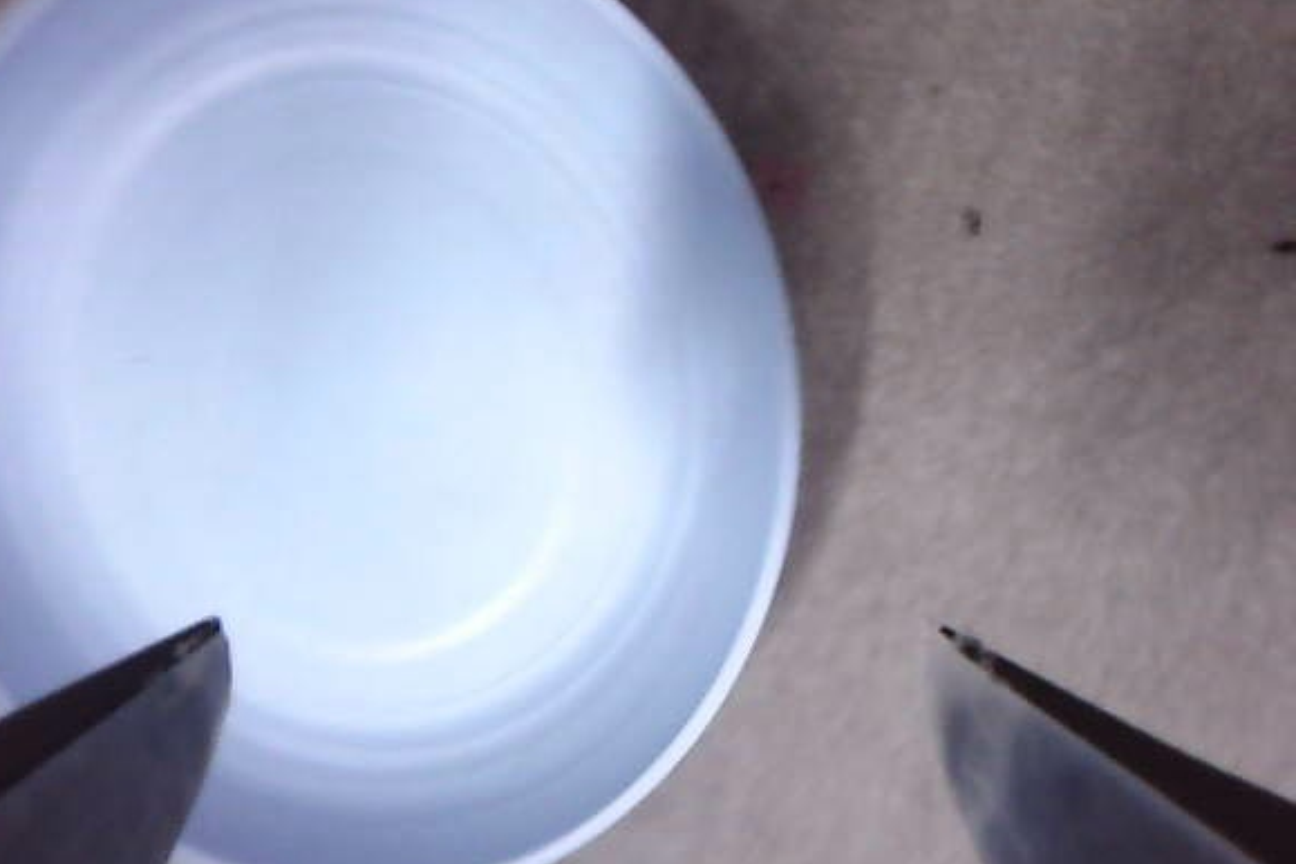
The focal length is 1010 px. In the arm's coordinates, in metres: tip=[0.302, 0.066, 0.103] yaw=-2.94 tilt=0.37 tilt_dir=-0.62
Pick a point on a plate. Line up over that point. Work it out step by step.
Plate: pixel (334, 310)
Where the gripper would land: (710, 552)
Error right in the image: about -0.085 m
Error up in the image: about 0.051 m
Image right, in the arm's axes = (cos(yaw), sin(yaw)) = (cos(-2.94), sin(-2.94)) = (-0.980, -0.200)
Image up, in the arm's axes = (-sin(yaw), cos(yaw)) = (0.200, -0.980)
Move = error right * image right + error up * image up = -0.085 * (-0.980, -0.200) + 0.051 * (0.200, -0.980) = (0.093, -0.033) m
New position = tip + move = (0.302, 0.066) + (0.093, -0.033) = (0.395, 0.033) m
Length of the move = sqrt(0.093^2 + (-0.033)^2) = 0.099 m
Lined up already (within 0.02 m)? 0.099 >= 0.02, so no
